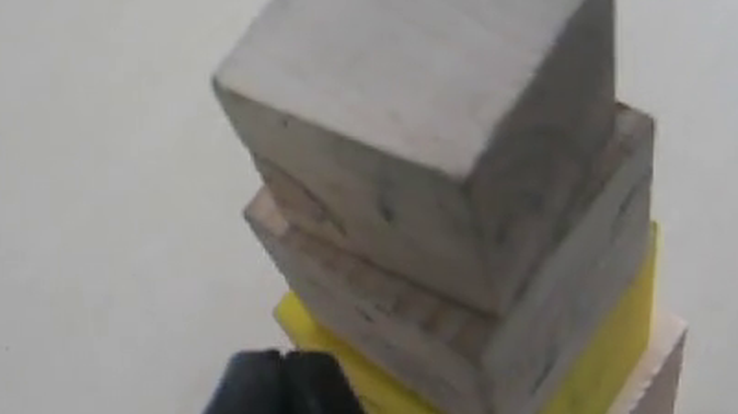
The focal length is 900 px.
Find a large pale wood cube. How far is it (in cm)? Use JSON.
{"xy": [418, 98], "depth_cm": 10.9}
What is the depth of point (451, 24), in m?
0.114
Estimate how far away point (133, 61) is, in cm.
46.2
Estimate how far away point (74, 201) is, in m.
0.421
